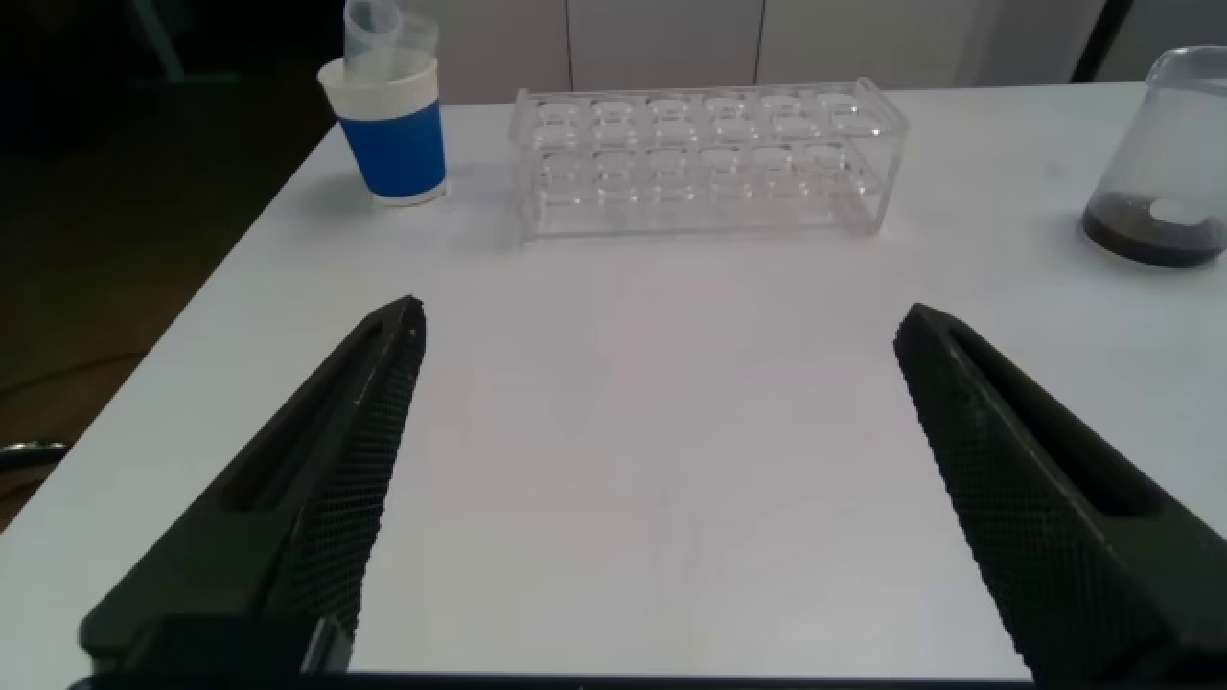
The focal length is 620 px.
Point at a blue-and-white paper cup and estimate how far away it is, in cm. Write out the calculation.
Position in the image: (386, 112)
Edge pixels: (345, 134), (440, 126)
Size in the image = √((440 - 345)² + (134 - 126)²) = 95 px
Real size ≈ 6.4 cm
Depth = focal length · real size / size in the image = 620 · 6.4 / 95 = 41.8 cm
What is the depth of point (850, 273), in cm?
37.4
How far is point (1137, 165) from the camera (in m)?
0.349
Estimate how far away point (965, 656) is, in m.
0.213
